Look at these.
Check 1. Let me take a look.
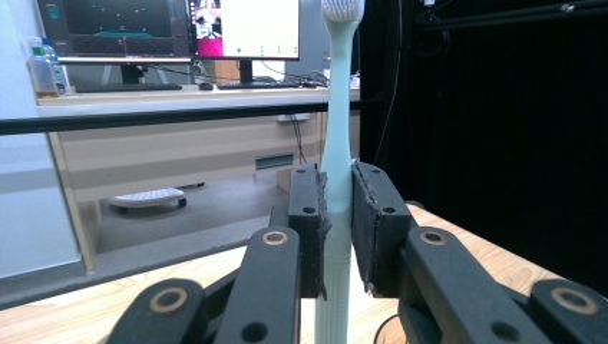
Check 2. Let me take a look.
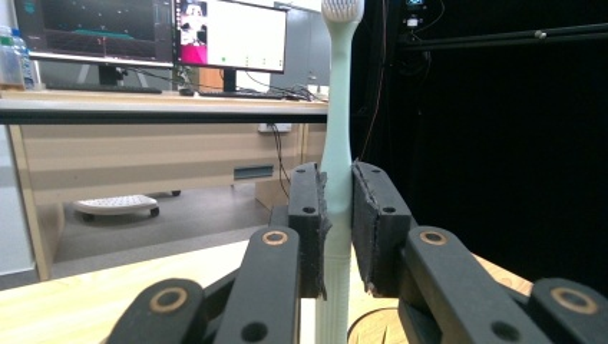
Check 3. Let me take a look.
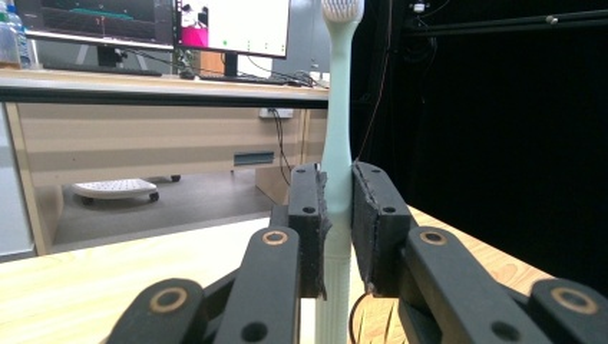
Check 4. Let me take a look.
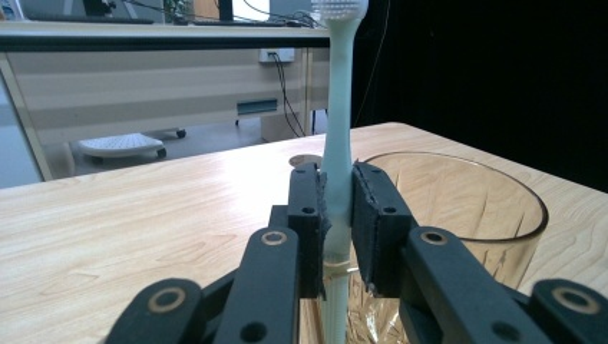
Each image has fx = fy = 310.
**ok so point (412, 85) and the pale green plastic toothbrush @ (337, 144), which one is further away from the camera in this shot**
point (412, 85)

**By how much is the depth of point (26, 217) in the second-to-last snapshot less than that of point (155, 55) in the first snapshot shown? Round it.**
42 cm

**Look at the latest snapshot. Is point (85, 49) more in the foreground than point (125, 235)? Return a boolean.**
false

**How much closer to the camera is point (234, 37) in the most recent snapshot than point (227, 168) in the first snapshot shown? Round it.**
43 cm

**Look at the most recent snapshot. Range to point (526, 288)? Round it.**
roughly 22 cm

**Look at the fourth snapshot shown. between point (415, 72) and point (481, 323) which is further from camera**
point (415, 72)

